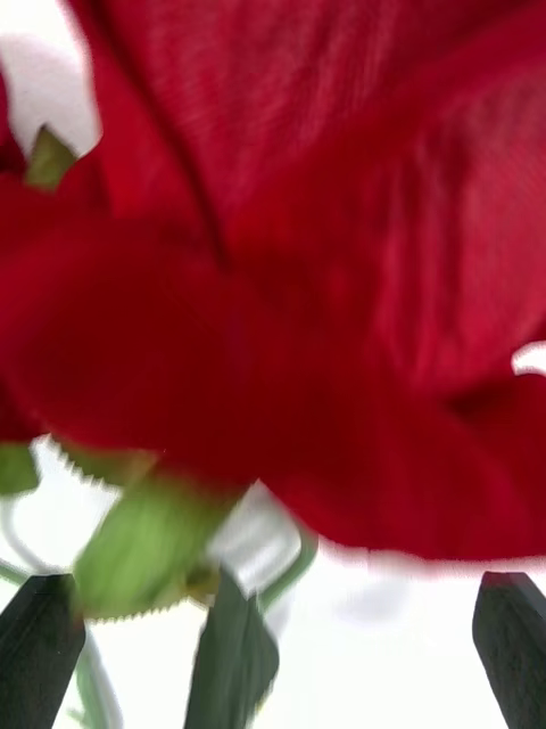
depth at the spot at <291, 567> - 12.5 centimeters.
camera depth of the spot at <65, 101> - 8.5 centimeters.
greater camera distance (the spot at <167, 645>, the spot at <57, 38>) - The spot at <167, 645>.
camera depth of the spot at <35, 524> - 12.5 centimeters.
